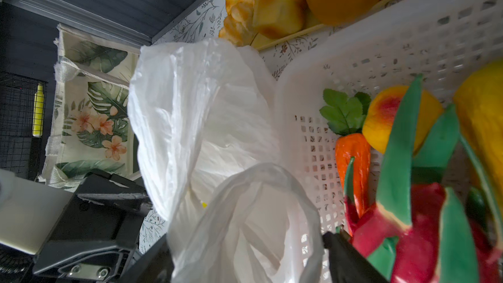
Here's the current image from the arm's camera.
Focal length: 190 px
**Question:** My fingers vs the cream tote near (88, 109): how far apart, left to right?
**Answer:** 10.4 inches left.

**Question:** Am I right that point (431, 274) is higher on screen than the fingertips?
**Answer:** No.

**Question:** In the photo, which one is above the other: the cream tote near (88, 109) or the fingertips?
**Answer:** The cream tote near (88, 109).

